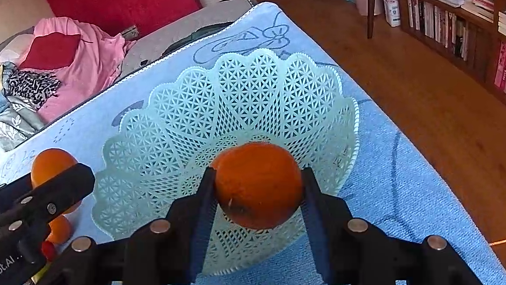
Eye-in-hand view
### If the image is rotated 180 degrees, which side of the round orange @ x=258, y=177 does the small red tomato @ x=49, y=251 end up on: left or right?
right

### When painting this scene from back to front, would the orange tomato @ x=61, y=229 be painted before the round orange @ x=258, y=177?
yes

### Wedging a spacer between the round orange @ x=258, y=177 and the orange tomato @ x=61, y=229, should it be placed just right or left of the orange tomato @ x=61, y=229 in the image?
right

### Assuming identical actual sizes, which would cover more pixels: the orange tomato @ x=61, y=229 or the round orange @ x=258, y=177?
the round orange

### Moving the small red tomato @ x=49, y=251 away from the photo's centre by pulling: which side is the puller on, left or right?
left

